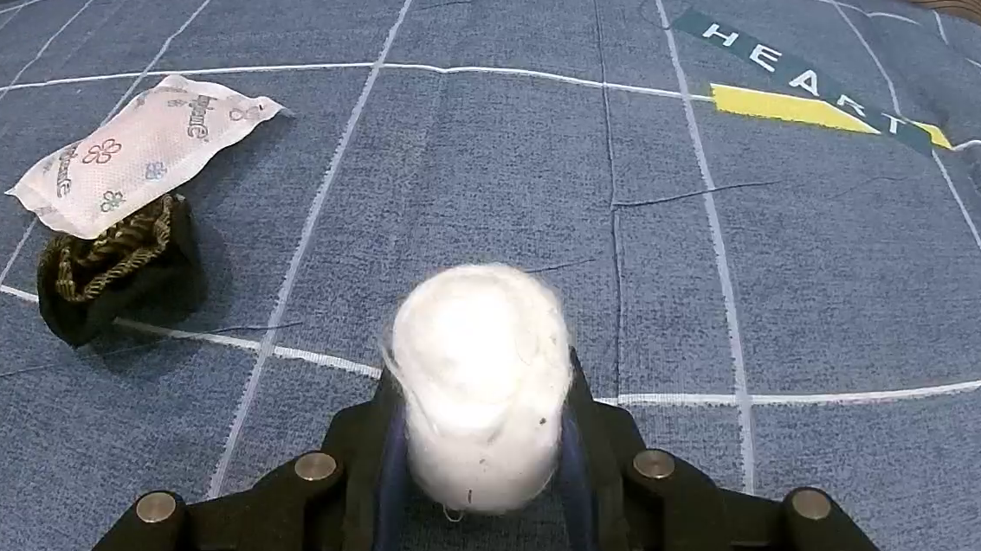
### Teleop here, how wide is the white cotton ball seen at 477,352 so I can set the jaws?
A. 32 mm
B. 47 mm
A

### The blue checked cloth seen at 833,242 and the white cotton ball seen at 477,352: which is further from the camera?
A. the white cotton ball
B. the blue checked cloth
B

